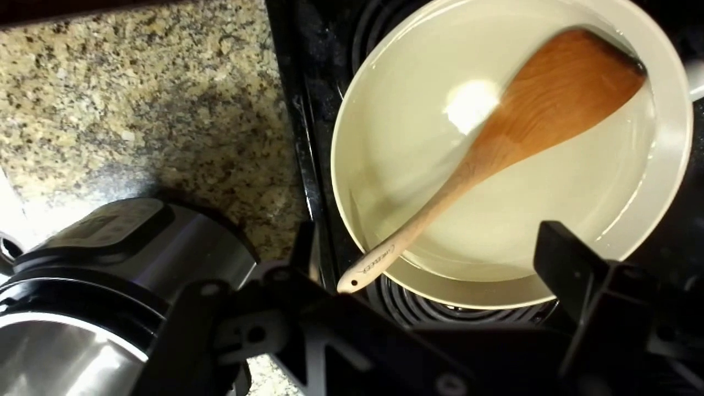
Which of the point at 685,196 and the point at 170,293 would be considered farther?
the point at 685,196

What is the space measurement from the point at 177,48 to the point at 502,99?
0.337 metres

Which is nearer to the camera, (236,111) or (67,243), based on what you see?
(67,243)

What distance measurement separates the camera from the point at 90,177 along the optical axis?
19.78 inches

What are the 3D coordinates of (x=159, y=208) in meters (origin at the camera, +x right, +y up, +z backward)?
(-0.205, -0.010, -0.424)

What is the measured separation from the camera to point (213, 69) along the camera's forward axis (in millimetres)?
438

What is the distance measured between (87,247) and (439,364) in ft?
1.207

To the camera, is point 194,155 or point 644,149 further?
point 194,155

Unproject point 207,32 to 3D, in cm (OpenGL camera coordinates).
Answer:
(-15.4, 17.5, -42.4)

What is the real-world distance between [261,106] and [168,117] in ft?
0.367

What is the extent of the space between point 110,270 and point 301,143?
0.201m

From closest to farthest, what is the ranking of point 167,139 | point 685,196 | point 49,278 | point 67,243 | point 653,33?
point 653,33 → point 49,278 → point 67,243 → point 685,196 → point 167,139

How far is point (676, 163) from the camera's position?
1.091ft

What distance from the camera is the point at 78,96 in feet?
1.516

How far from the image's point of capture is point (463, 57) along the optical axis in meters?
0.344

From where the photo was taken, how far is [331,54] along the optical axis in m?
0.372

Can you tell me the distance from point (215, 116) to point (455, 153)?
0.884 feet

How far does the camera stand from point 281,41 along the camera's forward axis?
0.364m

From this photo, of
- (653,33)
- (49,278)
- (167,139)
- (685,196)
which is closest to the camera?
(653,33)

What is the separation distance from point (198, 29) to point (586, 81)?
1.228ft

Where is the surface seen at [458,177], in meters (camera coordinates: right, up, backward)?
(0.097, 0.020, -0.374)

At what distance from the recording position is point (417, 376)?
71 mm

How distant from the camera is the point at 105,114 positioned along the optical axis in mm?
469
